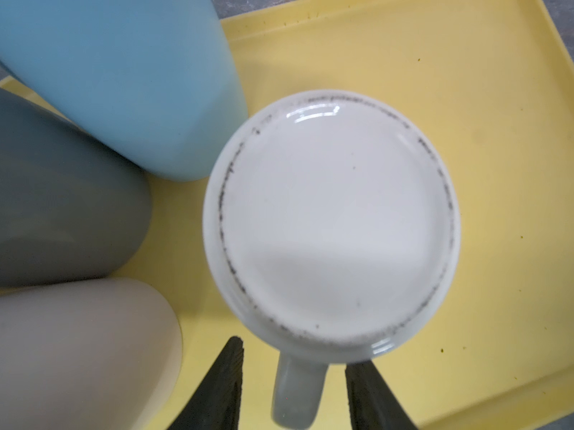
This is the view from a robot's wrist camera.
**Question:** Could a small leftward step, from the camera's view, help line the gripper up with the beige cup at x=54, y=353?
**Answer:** yes

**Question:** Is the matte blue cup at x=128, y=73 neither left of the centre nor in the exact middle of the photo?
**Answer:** no

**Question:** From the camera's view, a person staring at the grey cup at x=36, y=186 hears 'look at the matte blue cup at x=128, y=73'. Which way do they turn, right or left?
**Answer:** right

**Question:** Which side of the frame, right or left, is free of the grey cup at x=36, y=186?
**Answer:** right

